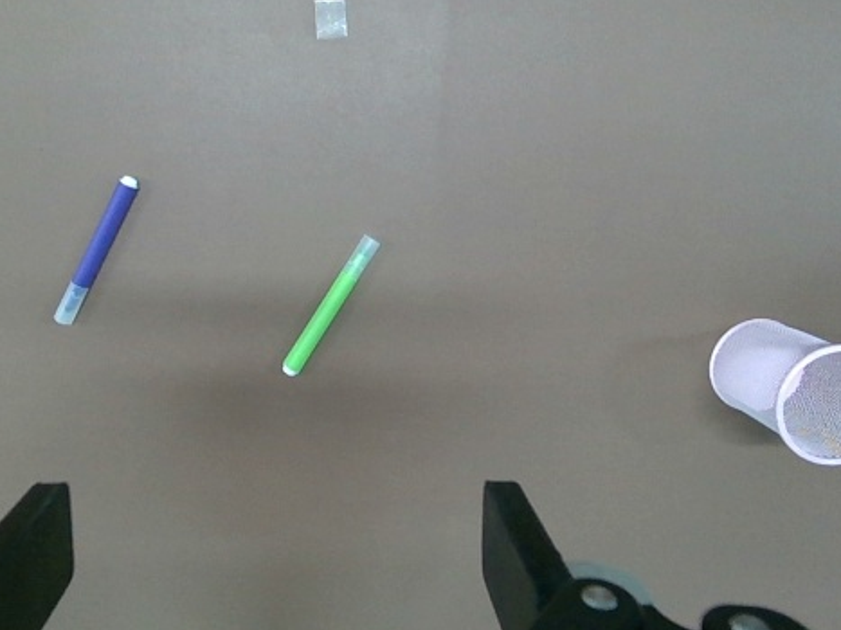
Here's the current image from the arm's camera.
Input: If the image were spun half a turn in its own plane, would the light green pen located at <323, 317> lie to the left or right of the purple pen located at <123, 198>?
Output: left
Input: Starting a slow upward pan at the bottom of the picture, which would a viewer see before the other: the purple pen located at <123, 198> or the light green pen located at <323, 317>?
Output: the light green pen
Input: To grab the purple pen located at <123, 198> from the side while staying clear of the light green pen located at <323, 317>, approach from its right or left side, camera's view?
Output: left
